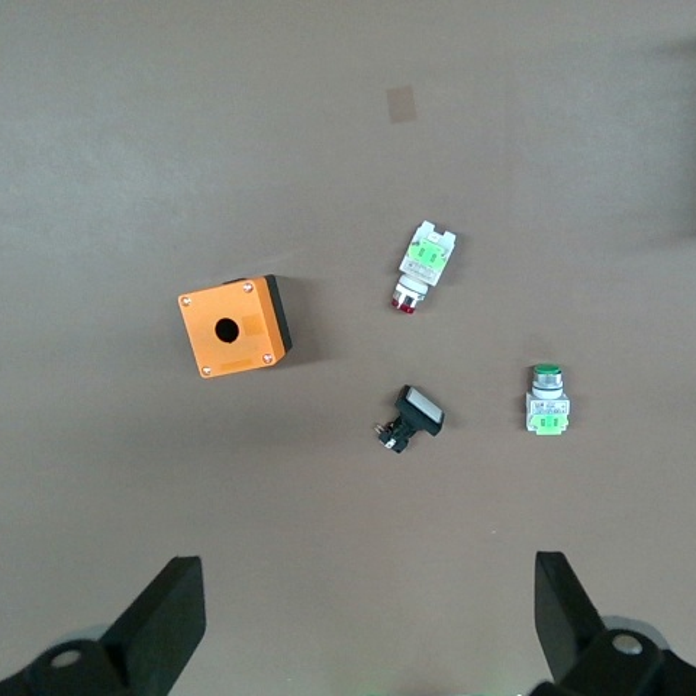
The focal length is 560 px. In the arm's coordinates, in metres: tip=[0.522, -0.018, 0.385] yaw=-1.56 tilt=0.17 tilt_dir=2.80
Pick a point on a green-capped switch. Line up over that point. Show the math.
Green-capped switch: at (547, 400)
Where the gripper would land: (421, 320)
Error right in the picture ≈ 0.119 m
Error up in the picture ≈ -0.074 m
Picture right, in the arm's axes = (cos(yaw), sin(yaw)) = (cos(-1.56), sin(-1.56)) = (0.011, -1.000)
Picture up, in the arm's axes = (-sin(yaw), cos(yaw)) = (1.000, 0.011)
Move = error right × picture right + error up × picture up = 0.119 × (0.011, -1.000) + (-0.074) × (1.000, 0.011) = (-0.073, -0.120) m
Target = tip + move = (0.522, -0.018) + (-0.073, -0.120) = (0.449, -0.138) m
Length of the move = √((-0.073)² + (-0.120)²) = 0.140 m
Already lined up (within 0.02 m)? 0.140 ≥ 0.02, so no
